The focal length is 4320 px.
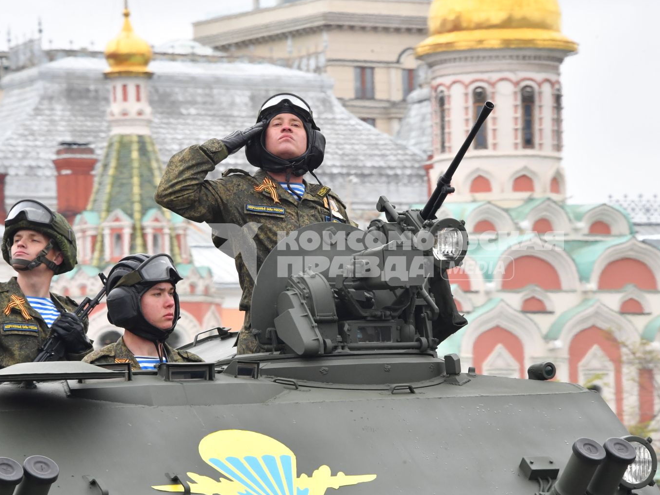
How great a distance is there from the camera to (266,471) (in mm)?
16440

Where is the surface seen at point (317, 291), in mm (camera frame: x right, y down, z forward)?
(-54, 184, 18126)

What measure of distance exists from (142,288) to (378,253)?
4.20 ft

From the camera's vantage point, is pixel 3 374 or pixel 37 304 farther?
pixel 37 304

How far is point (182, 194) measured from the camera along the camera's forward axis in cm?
1956

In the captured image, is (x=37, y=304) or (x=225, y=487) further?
(x=37, y=304)

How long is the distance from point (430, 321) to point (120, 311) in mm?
1366

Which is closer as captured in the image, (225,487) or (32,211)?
(225,487)

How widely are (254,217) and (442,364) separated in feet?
6.61

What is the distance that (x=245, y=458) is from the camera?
16519 mm

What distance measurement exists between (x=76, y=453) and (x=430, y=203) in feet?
11.0

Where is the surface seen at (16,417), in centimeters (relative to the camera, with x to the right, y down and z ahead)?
(-117, 63, 1614)

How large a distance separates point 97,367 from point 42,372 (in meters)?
0.47

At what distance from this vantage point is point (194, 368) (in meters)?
17.2

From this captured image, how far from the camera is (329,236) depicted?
741 inches

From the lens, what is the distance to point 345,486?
16.5 metres

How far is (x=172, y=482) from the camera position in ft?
52.8

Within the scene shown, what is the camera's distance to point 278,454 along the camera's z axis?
16.6 metres

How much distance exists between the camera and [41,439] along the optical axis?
16.0 meters

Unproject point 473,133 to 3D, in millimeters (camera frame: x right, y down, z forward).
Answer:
(627, -498, 18901)

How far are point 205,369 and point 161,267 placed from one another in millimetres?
1875
